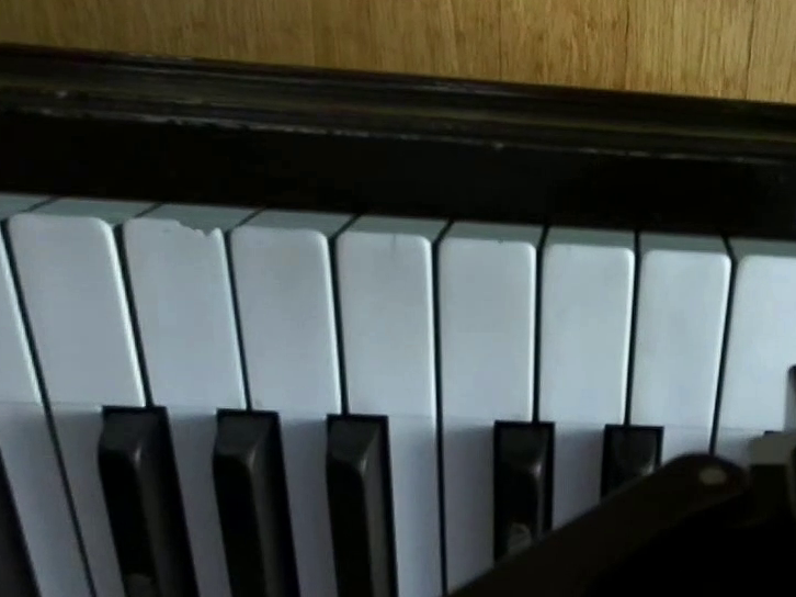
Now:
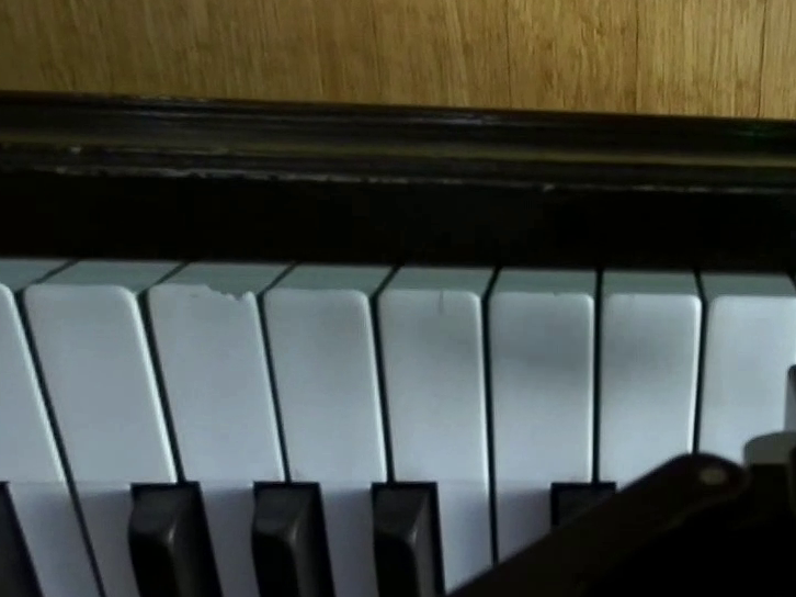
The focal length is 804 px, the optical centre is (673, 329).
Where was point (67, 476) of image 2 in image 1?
[43, 397]
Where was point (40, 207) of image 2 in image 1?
[26, 146]
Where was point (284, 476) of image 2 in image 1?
[245, 405]
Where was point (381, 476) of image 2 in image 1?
[335, 408]
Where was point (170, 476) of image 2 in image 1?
[139, 401]
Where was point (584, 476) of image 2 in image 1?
[526, 416]
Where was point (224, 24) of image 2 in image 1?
[220, 3]
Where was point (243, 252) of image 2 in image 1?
[215, 197]
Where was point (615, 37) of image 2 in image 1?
[606, 31]
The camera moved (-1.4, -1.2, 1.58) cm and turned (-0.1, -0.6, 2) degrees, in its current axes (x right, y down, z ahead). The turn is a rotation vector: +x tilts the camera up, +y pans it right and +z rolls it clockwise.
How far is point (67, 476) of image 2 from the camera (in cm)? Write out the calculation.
In image 1: (43, 397)
Lens distortion: small
Corrected for the turn = (43, 397) rotated by (0.1, 0.6, -2) degrees = (59, 417)
Parallax in y = 417 - 476 = -59 px
Pixels from centre = 417 - 329 = 88 px
Depth = (focal length · move down - pixels from centre · move ahead) / parallax = (804 · (-1.2) - 88 · 1.58) / (-59) = (-964.8 - 139.04) / (-59) = -1103.84 / (-59) = 18.7 cm
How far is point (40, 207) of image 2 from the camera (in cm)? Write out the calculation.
In image 1: (26, 146)
Lens distortion: small
Corrected for the turn = (26, 146) rotated by (0.1, 0.6, -2) degrees = (34, 168)
Parallax in y = 168 - 207 = -39 px
Pixels from centre = 168 - 329 = -161 px
Depth = (focal length · move down - pixels from centre · move ahead) / parallax = (804 · (-1.2) - (-161) · 1.58) / (-39) = (-964.8 - (-254.38)) / (-39) = -710.42 / (-39) = 18.2 cm
